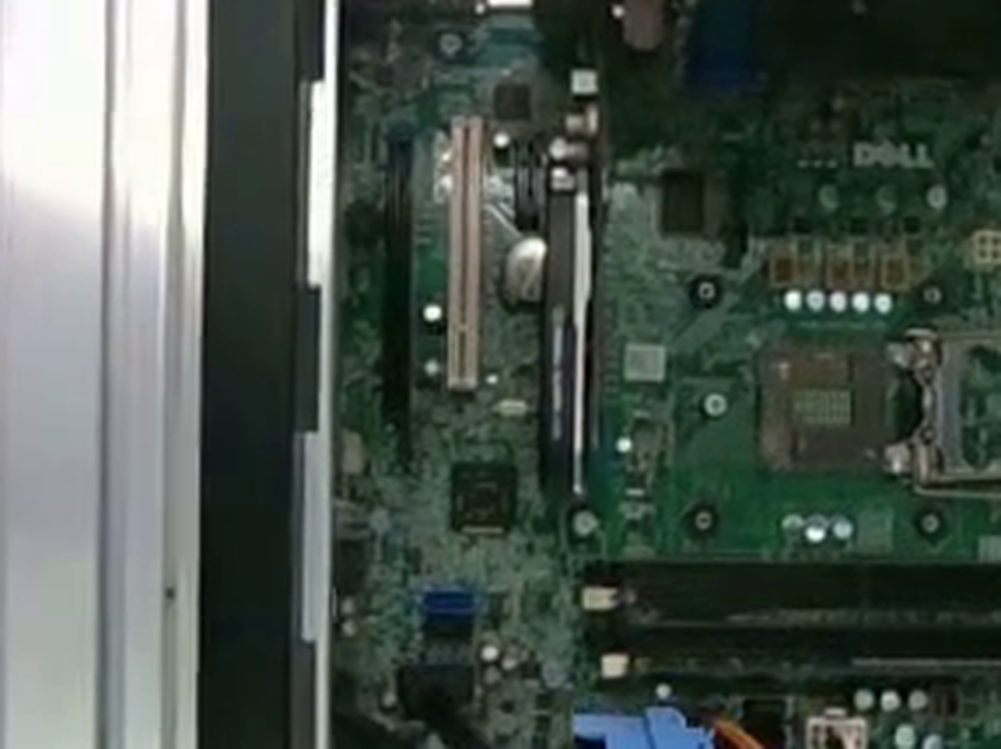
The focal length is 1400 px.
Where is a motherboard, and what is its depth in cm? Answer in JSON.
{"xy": [729, 414], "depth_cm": 45.4}
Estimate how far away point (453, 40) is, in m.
0.450
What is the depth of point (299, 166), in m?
0.294
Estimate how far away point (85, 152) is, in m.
0.467
